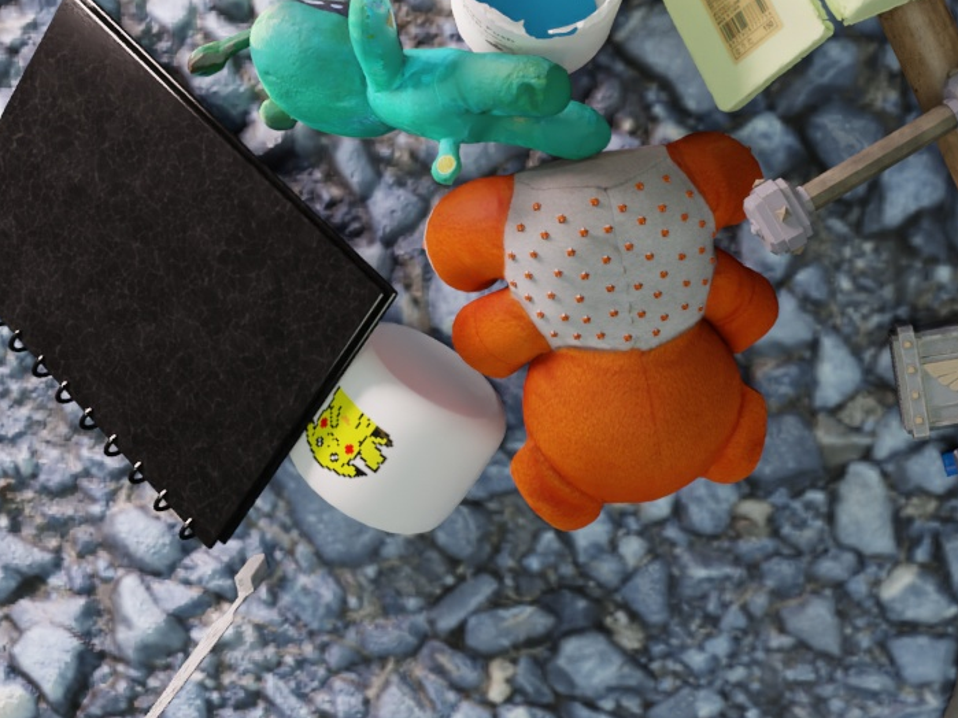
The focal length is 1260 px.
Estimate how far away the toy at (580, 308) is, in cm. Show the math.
Endpoints: (560, 162), (660, 499)
Physical size ≈ 16.7 cm
Size in pixels = √((660 − 560)² + (499 − 162)²) = 352 px
Depth = focal length × physical size / size in pixels = 1260 × 16.7 / 352 = 59.8 cm
